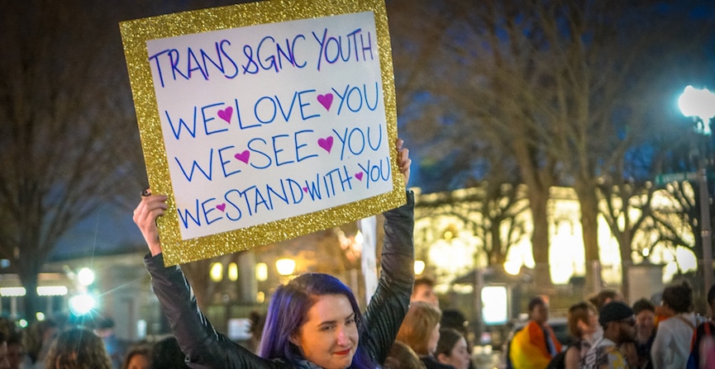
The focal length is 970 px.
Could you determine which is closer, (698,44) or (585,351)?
(585,351)

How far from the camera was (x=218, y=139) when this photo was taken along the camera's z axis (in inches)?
121

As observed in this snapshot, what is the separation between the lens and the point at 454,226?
41.4 m

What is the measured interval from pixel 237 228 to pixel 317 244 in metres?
32.9

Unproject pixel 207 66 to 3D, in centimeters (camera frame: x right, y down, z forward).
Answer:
(-48, -37, 308)

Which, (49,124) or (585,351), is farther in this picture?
(49,124)

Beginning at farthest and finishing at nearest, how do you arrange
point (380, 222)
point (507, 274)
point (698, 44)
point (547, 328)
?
point (507, 274)
point (698, 44)
point (380, 222)
point (547, 328)

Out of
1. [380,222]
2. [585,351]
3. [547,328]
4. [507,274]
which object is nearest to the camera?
[585,351]

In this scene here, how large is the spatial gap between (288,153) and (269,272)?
147 feet

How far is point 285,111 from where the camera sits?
321cm

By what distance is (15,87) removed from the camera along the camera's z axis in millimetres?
21062

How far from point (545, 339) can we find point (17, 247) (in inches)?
699

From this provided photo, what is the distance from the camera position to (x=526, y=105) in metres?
22.1

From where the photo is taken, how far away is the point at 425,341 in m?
5.73

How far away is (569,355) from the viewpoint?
737 cm

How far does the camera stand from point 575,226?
57219 mm

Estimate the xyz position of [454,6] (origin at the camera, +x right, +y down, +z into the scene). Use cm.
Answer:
(214, -395, 2156)

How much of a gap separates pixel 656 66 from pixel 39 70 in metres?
13.0

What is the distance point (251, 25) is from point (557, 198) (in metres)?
46.2

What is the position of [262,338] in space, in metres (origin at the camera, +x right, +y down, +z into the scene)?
(-0.30, 0.49, 3.12)

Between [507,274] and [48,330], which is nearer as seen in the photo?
[48,330]

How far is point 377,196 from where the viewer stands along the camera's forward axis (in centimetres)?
338

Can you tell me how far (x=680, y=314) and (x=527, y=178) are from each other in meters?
17.5
